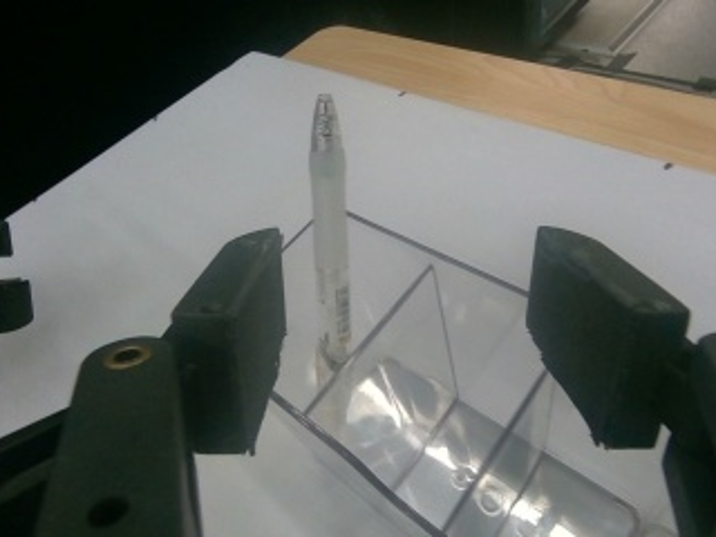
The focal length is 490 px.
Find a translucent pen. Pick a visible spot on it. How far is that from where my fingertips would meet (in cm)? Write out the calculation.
Where the fingertips would meet: pixel (411, 296), depth: about 11.2 cm
Translucent pen: pixel (325, 162), depth: about 14.7 cm
Forward = object depth - fingertip depth = 14.7 - 11.2 = 3.5 cm
Right of the fingertips: about -2.3 cm
Down from the fingertips: about -3.9 cm
Straight-line distance = sqrt(forward^2 + right^2 + down^2) = sqrt(3.5^2 + (-2.3)^2 + (-3.9)^2) = 5.7 cm
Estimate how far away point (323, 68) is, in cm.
48.4
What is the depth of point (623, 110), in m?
0.353
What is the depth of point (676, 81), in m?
1.443
